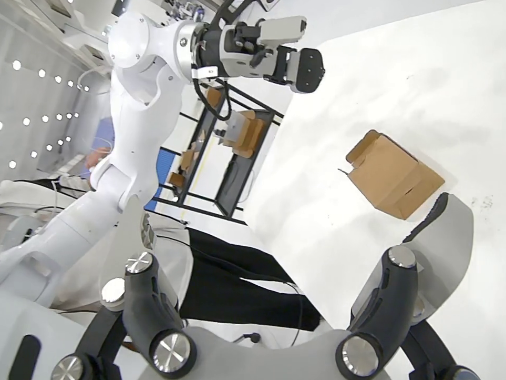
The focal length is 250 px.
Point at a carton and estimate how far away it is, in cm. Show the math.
Pixel: (393, 176)
Opposite edges: (369, 202), (409, 152)
Size in the image = √((409 - 369)² + (202 - 152)²) = 64 px
True size ≈ 8.6 cm
Distance = focal length · true size / size in the image = 250 · 8.6 / 64 = 33.6 cm
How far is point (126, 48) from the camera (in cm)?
33.0
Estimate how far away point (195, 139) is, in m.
1.75
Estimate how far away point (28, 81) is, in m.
4.41
